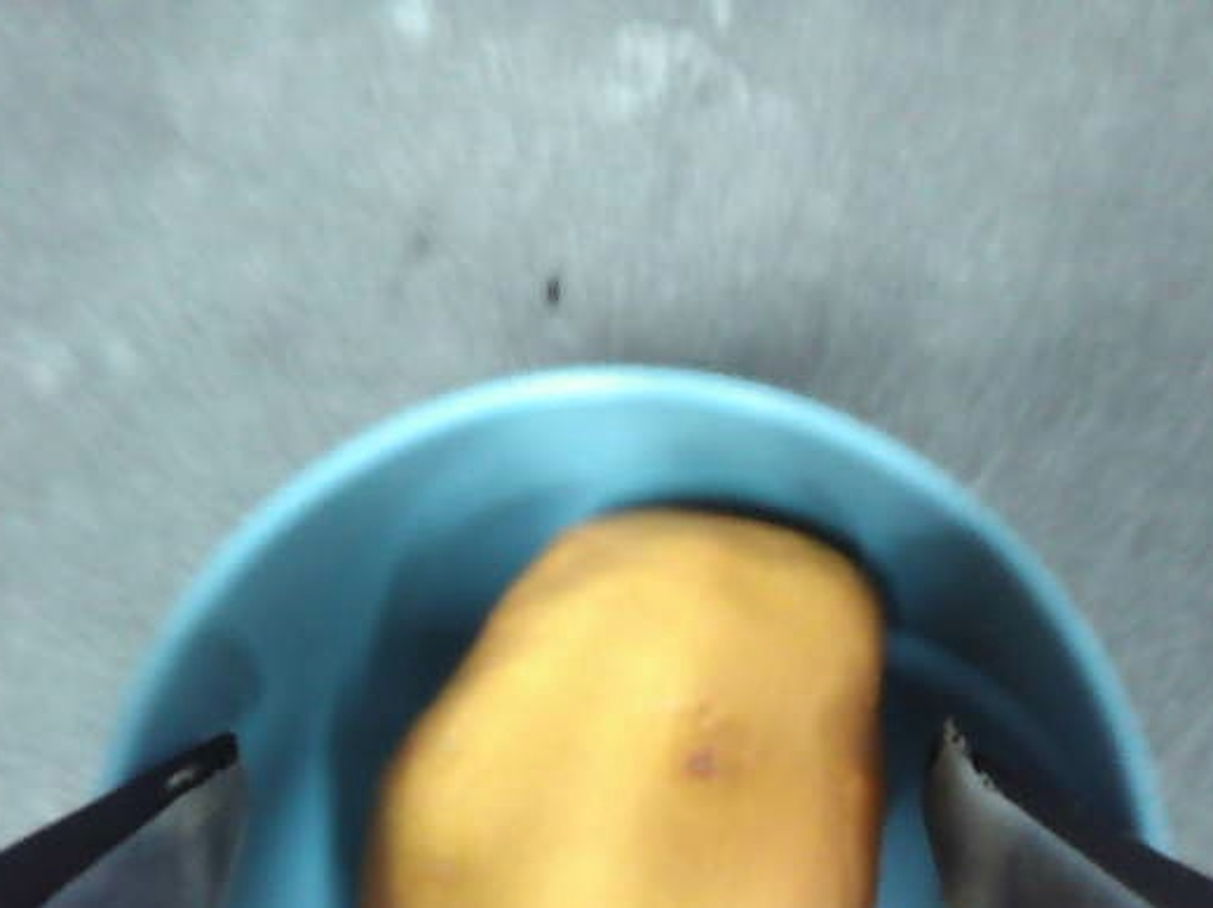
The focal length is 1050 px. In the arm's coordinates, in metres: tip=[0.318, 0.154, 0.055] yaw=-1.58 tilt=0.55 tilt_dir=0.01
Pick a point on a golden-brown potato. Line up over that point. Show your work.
Golden-brown potato: at (627, 801)
Spot straight below the gripper: (586, 763)
Offset right in the picture ≈ 0.005 m
Offset up in the picture ≈ -0.004 m
Picture right, in the arm's axes = (cos(yaw), sin(yaw)) = (cos(-1.58), sin(-1.58)) = (-0.009, -1.000)
Picture up, in the arm's axes = (-sin(yaw), cos(yaw)) = (1.000, -0.009)
Move = offset right · picture right + offset up · picture up = 0.005 · (-0.009, -1.000) + (-0.004) · (1.000, -0.009) = (-0.004, -0.005) m
Goal = tip + move = (0.318, 0.154) + (-0.004, -0.005) = (0.314, 0.149) m
Distance to move = √((-0.004)² + (-0.005)²) = 0.006 m
Lined up to begin with (within 0.02 m)? 0.006 < 0.02, so yes
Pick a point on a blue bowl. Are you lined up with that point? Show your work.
Blue bowl: at (289, 681)
Spot straight below the gripper: (586, 763)
Offset right in the picture ≈ -0.039 m
Offset up in the picture ≈ 0.011 m
Picture right, in the arm's axes = (cos(yaw), sin(yaw)) = (cos(-1.58), sin(-1.58)) = (-0.009, -1.000)
Picture up, in the arm's axes = (-sin(yaw), cos(yaw)) = (1.000, -0.009)
Move = offset right · picture right + offset up · picture up = -0.039 · (-0.009, -1.000) + 0.011 · (1.000, -0.009) = (0.011, 0.039) m
Goal = tip + move = (0.318, 0.154) + (0.011, 0.039) = (0.329, 0.193) m
Distance to move = √(0.011² + 0.039²) = 0.041 m
Lined up (within 0.02 m)? 0.041 ≥ 0.02, so no
